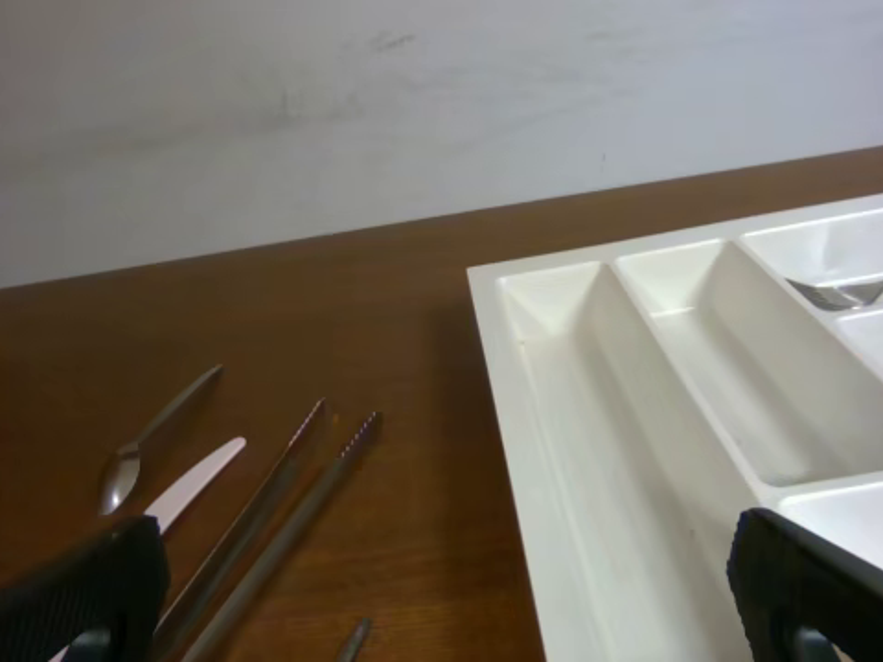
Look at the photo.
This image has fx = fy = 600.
Q1. Facing the lens head-on, would the tray @ column 701, row 398 be off to your left or right?
(1) right (2) left
A1. 2

Q2. Would the horizontal pixel coordinate of the centre be larger than that of the tray @ column 701, row 398?
(1) yes (2) no
A2. 2

